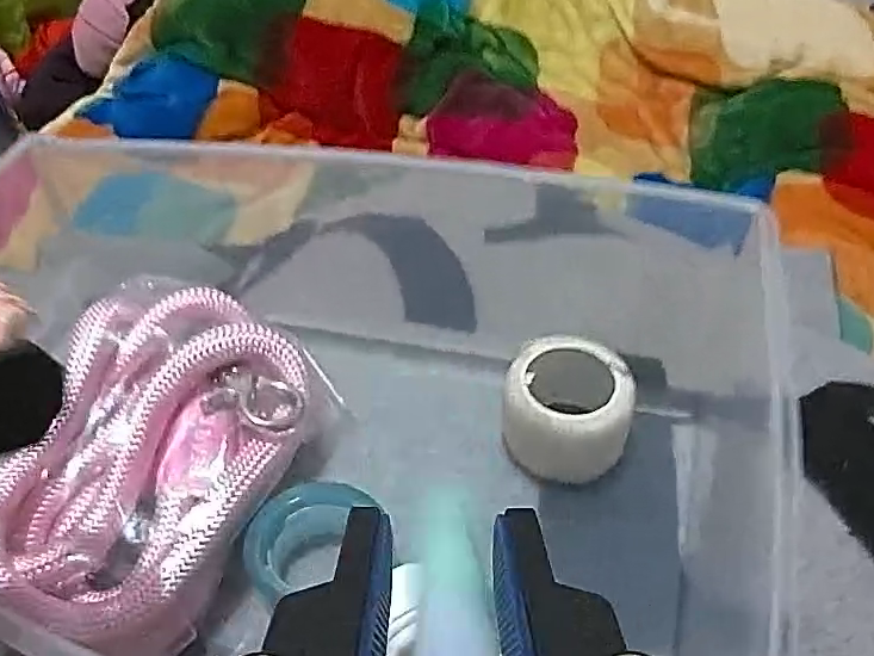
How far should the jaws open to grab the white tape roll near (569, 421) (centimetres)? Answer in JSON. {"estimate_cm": 3.7}
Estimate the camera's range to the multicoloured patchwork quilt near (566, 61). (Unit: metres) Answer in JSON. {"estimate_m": 0.695}
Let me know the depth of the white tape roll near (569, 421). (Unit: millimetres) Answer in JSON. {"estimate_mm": 196}
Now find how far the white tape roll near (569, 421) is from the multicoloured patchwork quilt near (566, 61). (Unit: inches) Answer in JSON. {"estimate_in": 23.5}
